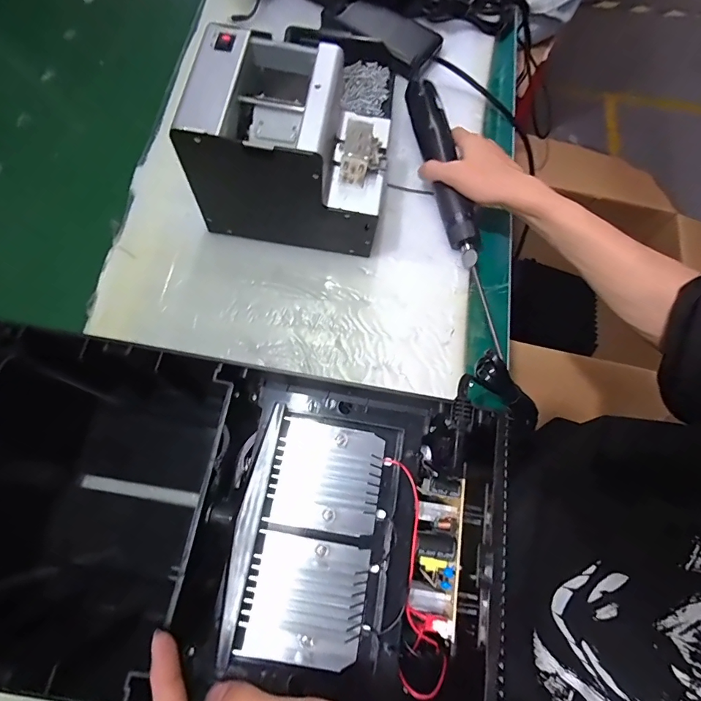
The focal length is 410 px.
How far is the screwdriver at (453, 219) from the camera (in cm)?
46.0
